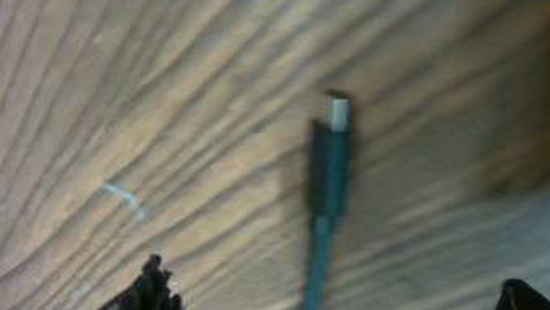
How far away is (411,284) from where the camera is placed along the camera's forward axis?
0.428 ft

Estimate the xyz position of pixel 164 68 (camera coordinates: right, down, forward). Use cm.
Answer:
(-2.8, -2.2, 13.9)

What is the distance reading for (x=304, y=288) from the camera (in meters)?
0.149

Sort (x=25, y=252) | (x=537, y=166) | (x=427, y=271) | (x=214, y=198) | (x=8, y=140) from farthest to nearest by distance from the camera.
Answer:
(x=25, y=252) > (x=8, y=140) > (x=214, y=198) > (x=427, y=271) > (x=537, y=166)

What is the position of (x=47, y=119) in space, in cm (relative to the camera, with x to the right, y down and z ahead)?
(-6.8, -1.1, 17.0)

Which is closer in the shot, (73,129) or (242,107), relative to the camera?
(242,107)

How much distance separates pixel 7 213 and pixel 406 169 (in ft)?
0.500

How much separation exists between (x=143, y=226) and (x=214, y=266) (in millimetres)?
26

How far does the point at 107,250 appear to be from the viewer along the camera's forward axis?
0.606 feet

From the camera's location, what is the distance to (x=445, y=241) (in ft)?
0.394

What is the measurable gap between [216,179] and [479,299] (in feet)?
0.241

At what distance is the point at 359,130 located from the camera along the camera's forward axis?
11.8cm

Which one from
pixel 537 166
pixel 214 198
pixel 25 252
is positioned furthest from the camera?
pixel 25 252

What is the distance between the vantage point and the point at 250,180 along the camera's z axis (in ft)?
0.463

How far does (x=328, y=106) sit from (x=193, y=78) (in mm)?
37

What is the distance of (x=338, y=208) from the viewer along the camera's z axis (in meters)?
0.131

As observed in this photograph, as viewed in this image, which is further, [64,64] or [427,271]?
[64,64]

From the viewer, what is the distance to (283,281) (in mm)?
152

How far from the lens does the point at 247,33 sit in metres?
0.122

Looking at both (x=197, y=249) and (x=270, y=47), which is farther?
(x=197, y=249)

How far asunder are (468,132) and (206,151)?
2.73 inches

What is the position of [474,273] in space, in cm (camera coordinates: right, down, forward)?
(4.7, 2.8, 12.0)

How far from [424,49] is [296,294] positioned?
0.264ft
